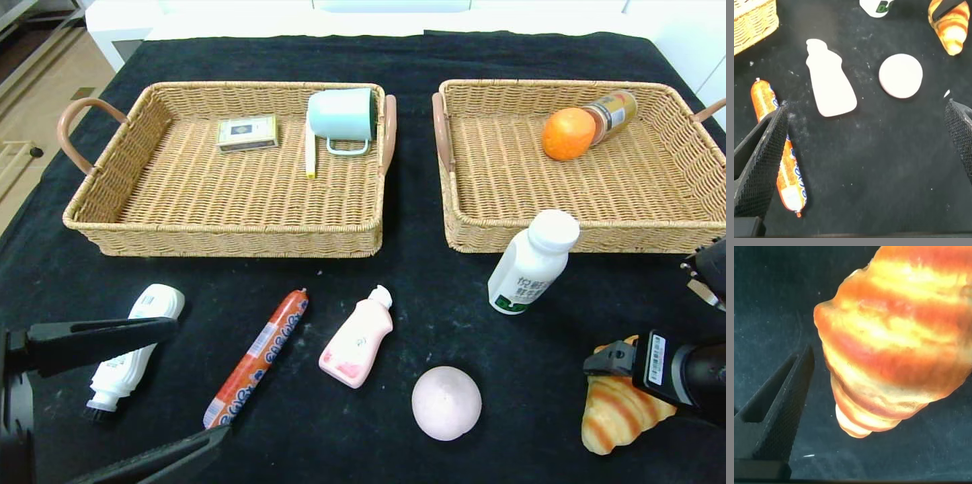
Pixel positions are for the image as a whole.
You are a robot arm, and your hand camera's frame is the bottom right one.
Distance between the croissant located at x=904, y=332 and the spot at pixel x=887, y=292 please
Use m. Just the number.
0.017
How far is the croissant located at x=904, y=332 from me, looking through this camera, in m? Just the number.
0.081
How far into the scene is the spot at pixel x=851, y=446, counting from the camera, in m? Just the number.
0.202
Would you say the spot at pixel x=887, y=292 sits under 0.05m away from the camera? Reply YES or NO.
NO
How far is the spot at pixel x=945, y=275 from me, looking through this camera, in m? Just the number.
0.076
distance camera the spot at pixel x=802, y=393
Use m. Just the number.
0.113
